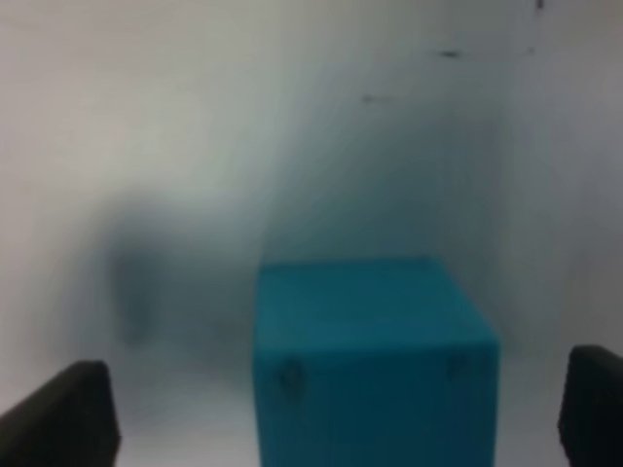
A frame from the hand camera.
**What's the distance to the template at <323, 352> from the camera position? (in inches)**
Template not visible.

**Locate the blue cube with one point.**
<375, 360>

